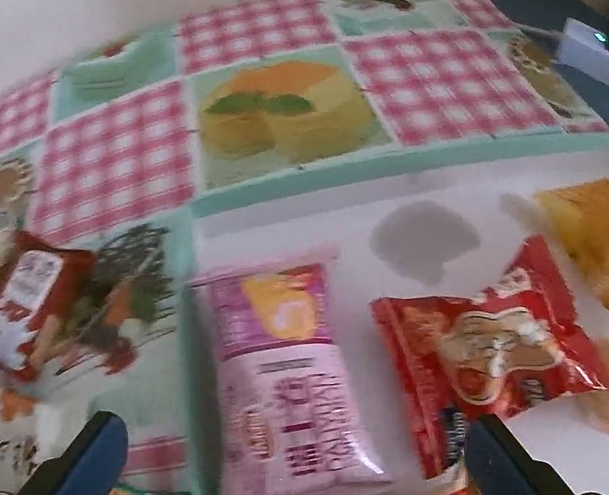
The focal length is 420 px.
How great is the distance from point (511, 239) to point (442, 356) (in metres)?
0.090

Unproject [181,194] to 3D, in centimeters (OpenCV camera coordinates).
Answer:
(-7.2, -3.2, 23.8)

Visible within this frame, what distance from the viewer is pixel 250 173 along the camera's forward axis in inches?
9.48

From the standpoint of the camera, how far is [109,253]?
0.728ft

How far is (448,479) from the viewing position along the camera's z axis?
0.141 metres

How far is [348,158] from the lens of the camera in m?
0.239

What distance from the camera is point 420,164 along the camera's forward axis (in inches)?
8.09

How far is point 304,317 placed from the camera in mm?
150

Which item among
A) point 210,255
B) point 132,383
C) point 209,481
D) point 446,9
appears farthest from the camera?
point 446,9

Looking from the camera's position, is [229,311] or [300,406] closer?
[300,406]

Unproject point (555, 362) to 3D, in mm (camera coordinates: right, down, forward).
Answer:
(90, 38, 125)

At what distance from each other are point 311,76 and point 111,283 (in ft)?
0.635

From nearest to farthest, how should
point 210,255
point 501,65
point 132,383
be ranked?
point 132,383 → point 210,255 → point 501,65

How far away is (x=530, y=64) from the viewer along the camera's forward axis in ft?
0.927

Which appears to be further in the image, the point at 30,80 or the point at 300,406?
the point at 30,80

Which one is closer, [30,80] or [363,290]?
[363,290]

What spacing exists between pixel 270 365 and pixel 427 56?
0.863 feet

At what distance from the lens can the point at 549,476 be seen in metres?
0.067

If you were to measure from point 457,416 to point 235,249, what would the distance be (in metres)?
0.131

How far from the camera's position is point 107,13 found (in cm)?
33.3

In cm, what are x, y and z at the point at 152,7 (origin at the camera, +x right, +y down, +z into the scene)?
(-14.5, -24.1, 34.2)

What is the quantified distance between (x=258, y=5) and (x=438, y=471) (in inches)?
14.68

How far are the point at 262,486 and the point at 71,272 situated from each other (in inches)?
5.94
